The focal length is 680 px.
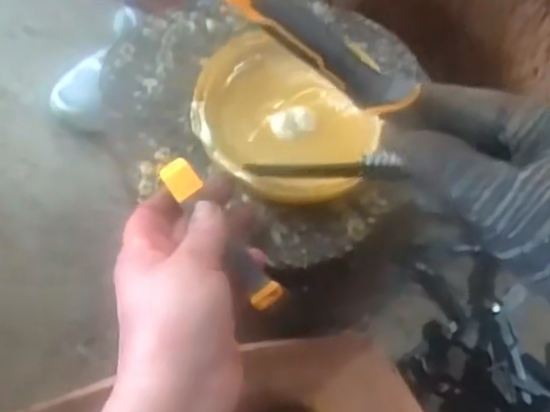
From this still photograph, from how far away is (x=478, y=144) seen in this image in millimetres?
327

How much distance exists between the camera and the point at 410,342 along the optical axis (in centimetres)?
72.2

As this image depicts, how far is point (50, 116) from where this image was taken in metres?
0.88

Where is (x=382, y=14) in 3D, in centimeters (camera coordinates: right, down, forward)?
(13.9, -24.9, 88.8)

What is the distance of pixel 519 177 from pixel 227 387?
0.555 feet

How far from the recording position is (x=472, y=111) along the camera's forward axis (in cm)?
32.5

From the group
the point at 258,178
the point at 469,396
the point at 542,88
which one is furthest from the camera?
the point at 542,88

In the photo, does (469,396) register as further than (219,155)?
Yes

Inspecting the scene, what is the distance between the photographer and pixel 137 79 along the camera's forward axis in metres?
0.48

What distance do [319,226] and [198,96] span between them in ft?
0.38

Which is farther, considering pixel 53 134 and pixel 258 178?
pixel 53 134

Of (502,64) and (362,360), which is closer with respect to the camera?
(362,360)

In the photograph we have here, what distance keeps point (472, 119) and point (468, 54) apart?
1.806 ft

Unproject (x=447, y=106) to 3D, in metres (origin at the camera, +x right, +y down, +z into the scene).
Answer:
(0.084, -0.049, 0.333)

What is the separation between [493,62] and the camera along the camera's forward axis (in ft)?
2.68

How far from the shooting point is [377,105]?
329mm

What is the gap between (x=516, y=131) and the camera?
312 millimetres

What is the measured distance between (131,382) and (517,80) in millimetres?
645

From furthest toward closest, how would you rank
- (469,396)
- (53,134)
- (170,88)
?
(53,134), (469,396), (170,88)

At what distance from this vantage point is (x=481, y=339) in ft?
2.33

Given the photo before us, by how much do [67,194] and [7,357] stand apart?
0.20 metres

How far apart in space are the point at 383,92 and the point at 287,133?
0.456 feet

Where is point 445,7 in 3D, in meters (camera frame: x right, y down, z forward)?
(0.209, -0.243, 0.834)
